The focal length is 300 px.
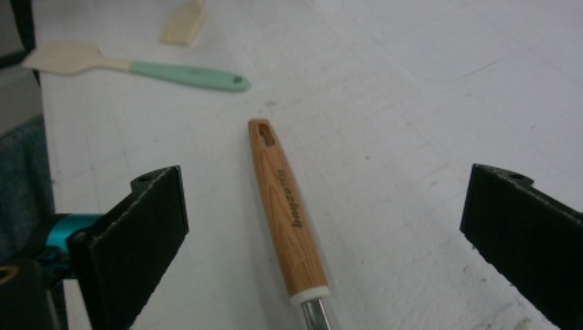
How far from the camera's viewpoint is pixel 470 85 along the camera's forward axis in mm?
229

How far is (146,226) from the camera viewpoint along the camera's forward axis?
2.39 inches

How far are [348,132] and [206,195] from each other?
0.106 metres

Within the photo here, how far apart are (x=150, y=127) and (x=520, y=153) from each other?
10.25 inches

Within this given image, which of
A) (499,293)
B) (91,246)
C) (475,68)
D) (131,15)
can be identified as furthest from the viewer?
(131,15)

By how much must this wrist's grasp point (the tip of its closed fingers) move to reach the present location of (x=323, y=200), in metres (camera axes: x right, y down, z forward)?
(0.011, 0.016, 0.075)

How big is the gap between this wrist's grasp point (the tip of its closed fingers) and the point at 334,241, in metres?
0.075

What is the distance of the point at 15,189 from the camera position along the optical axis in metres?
0.272

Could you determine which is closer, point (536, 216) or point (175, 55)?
point (536, 216)

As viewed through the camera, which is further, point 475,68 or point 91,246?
point 475,68

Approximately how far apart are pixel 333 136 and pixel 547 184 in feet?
0.449

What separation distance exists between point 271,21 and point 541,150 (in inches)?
9.39

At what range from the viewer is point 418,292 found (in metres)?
0.159

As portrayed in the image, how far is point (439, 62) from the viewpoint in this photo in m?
0.243

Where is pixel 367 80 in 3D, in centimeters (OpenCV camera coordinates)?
(6.1, -6.7, 23.7)

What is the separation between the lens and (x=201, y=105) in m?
0.233

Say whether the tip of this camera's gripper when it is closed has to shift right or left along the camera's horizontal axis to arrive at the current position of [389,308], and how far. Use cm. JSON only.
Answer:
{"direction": "right", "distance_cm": 4.3}

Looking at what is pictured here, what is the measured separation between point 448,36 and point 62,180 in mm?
324

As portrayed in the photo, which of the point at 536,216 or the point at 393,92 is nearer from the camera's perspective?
the point at 536,216

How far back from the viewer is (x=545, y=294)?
0.069 meters

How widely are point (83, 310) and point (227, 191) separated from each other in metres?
0.101

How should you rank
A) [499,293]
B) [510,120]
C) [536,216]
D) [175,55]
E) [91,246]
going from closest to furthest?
[91,246], [536,216], [499,293], [510,120], [175,55]

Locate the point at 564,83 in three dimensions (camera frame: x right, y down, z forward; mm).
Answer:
(207, -62, 225)

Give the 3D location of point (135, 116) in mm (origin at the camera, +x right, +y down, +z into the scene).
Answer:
(-121, -37, 231)

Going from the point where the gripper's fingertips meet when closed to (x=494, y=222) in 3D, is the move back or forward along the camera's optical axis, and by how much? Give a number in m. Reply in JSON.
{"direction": "back", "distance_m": 0.030}

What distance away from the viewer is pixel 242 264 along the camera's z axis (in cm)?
17.1

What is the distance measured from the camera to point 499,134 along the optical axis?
0.206m
